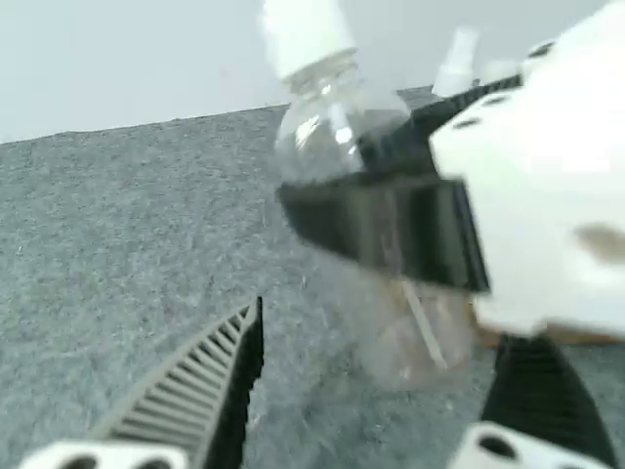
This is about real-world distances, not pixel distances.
distance from the point at (187, 358) to the point at (433, 452) is roughly 17.8 cm
From where the picture was taken, the point at (433, 452) is about 22.6 cm away.
The point at (268, 385) and the point at (48, 119) sit about 35.7 cm from each other.
In camera coordinates, the point at (268, 385) has a depth of 23.8 cm.
